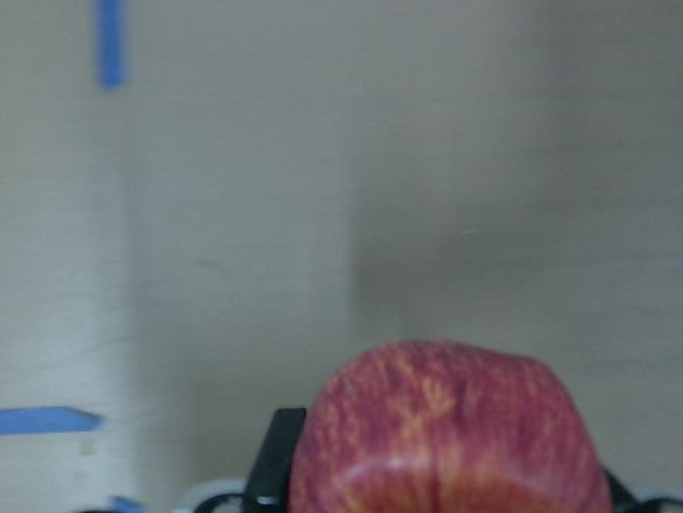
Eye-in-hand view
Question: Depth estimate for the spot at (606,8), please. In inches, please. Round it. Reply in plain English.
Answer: The spot at (606,8) is at a depth of 9 in.

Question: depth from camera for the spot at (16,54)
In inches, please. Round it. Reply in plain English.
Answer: The spot at (16,54) sits 10 in from the camera.

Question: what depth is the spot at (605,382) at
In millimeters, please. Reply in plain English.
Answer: Measured from the camera, the spot at (605,382) is 260 mm away.

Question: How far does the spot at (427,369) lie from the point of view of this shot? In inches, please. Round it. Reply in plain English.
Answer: The distance from the camera to the spot at (427,369) is 5 in.

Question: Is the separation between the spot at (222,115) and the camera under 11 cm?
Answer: no

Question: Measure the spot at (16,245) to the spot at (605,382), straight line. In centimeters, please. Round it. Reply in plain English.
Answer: The spot at (16,245) and the spot at (605,382) sit about 23 cm from each other.

